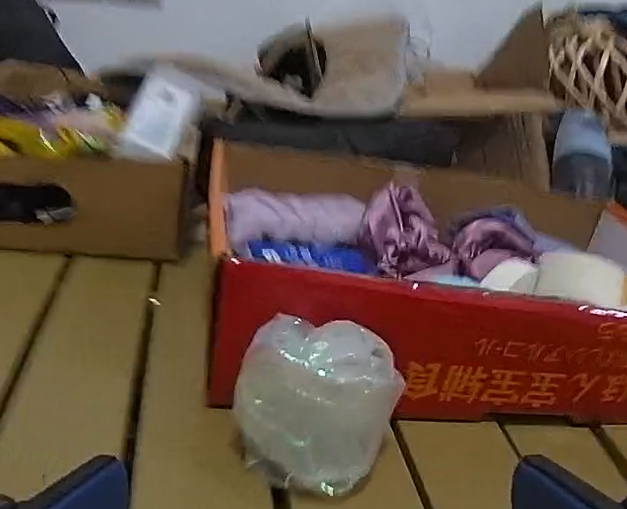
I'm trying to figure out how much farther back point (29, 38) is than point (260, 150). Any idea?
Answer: The front-to-back separation from point (260, 150) back to point (29, 38) is 23.7cm.
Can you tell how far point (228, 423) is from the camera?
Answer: Seen from the camera, point (228, 423) lies at a depth of 27.8cm.
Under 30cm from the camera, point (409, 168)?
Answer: no
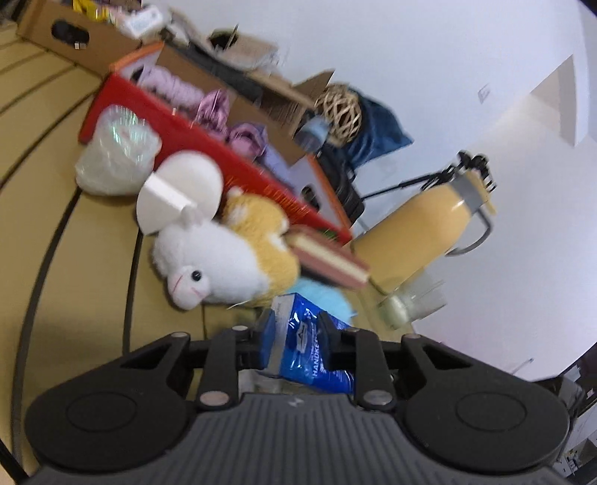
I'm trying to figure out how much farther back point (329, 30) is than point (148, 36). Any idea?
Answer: The front-to-back separation from point (148, 36) back to point (329, 30) is 48.2cm.
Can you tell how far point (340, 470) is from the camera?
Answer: Seen from the camera, point (340, 470) lies at a depth of 3.8cm.
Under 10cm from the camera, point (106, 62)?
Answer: no
